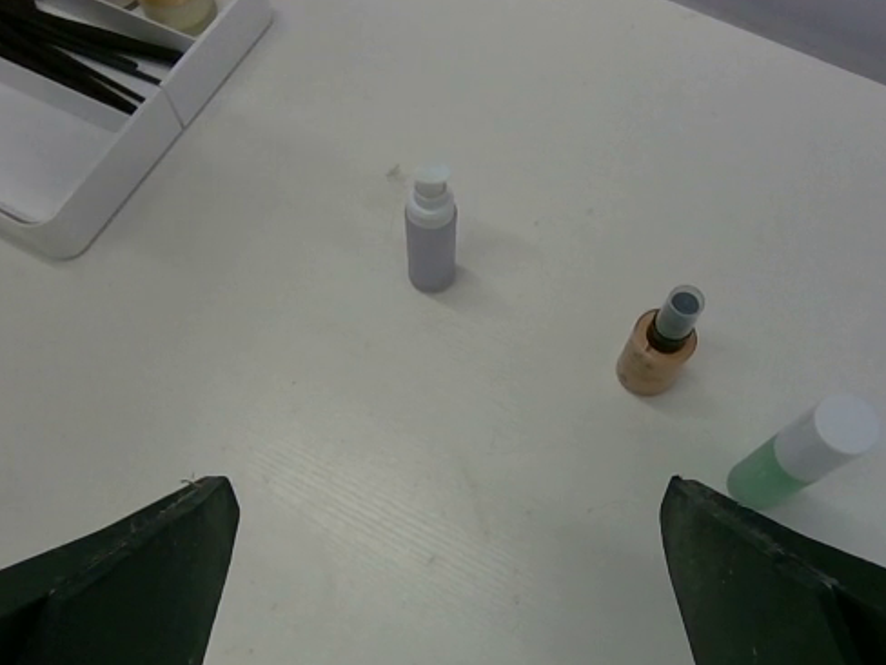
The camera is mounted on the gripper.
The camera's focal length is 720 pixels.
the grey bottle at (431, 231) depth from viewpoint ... 41 cm
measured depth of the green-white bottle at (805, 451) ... 34 cm
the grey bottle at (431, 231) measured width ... 3 cm
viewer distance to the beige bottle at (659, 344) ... 40 cm
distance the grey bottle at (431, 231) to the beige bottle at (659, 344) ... 14 cm
